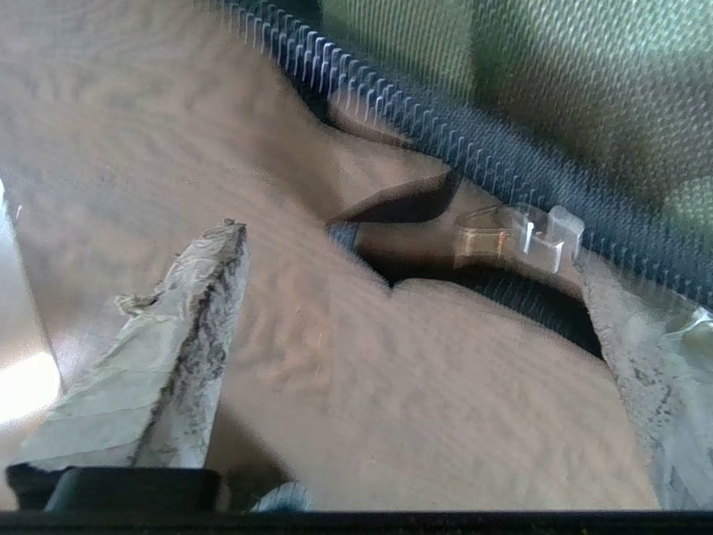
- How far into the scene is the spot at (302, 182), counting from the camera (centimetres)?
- 31 centimetres
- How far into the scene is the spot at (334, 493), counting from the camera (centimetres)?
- 41 centimetres
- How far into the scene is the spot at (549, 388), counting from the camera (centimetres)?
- 27 centimetres
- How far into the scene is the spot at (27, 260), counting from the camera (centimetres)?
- 57 centimetres
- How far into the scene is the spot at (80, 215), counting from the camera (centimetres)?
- 47 centimetres
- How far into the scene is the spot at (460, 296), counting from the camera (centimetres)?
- 28 centimetres
